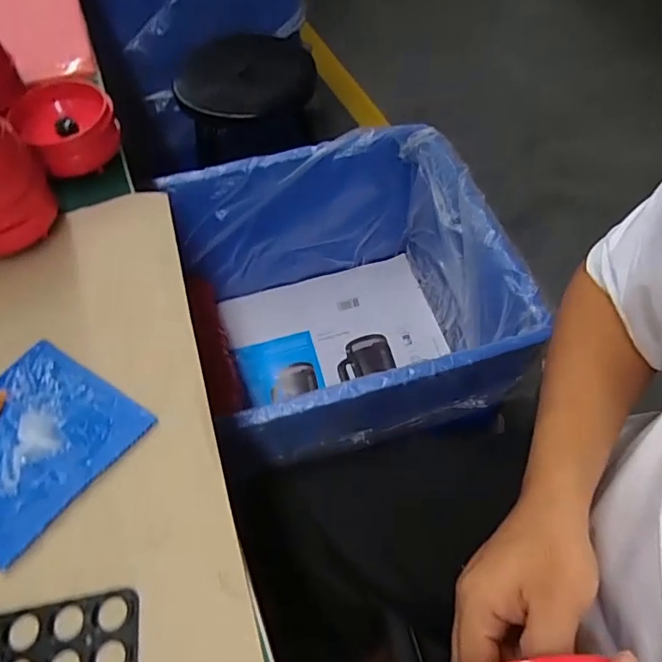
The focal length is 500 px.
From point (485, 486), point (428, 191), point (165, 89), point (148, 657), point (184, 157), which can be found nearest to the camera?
point (148, 657)

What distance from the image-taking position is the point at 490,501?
49.7cm

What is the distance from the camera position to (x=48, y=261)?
1.466 feet

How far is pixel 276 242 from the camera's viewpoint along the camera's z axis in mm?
860

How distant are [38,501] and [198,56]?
1120mm

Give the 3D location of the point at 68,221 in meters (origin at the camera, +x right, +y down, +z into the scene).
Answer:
(-0.235, -0.098, 0.455)

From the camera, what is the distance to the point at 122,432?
33.9 centimetres

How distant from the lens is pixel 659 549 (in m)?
0.301

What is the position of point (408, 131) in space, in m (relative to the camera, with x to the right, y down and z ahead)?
(0.115, -0.296, 0.745)

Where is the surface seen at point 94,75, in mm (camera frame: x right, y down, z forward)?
(-272, -295, 585)

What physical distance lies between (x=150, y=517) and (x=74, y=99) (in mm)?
396

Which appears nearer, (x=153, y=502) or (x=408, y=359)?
(x=153, y=502)

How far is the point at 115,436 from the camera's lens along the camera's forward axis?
0.337 metres

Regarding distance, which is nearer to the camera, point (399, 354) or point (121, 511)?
point (121, 511)

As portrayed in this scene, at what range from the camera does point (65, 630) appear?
282 millimetres

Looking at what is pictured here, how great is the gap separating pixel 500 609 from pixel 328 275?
0.721 meters

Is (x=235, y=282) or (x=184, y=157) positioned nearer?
(x=235, y=282)

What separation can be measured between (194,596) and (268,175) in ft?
1.943

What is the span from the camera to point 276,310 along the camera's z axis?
915 millimetres

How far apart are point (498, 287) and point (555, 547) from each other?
0.382 metres

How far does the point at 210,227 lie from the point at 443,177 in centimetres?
35.9

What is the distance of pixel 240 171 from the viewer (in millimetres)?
730

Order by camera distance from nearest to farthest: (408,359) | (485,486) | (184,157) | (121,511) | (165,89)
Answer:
(121,511) → (485,486) → (408,359) → (165,89) → (184,157)
